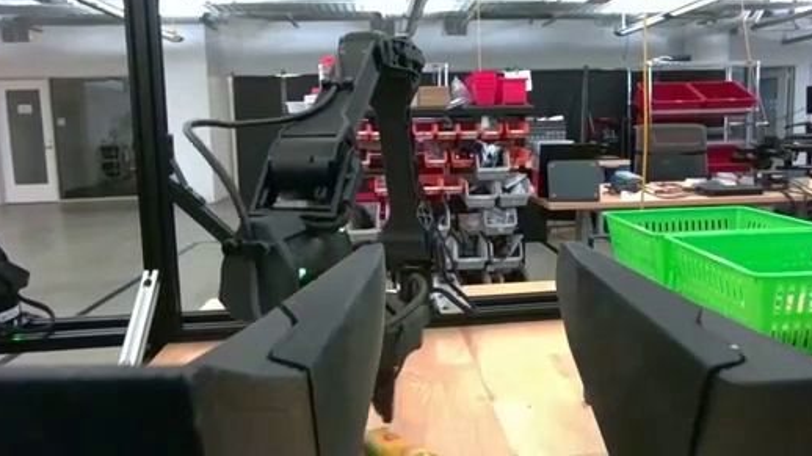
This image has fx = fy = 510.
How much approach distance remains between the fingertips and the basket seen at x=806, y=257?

The axial distance from the jaws to the basket seen at x=806, y=257 is 26.7cm.

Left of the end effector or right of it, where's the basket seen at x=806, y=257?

From the hand's current position, the basket seen at x=806, y=257 is to the right.

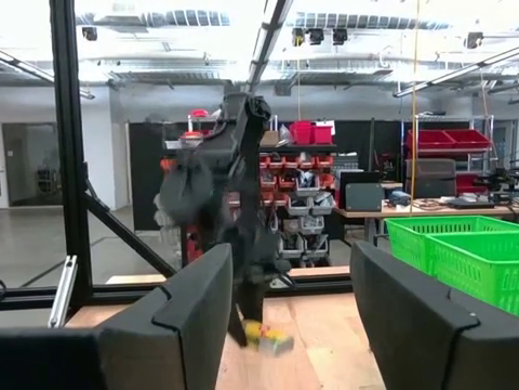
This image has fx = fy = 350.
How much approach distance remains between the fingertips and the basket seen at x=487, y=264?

The axial distance from the jaws to the basket seen at x=487, y=264 is 16.9cm.

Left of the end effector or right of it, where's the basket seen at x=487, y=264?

From the hand's current position, the basket seen at x=487, y=264 is to the right.

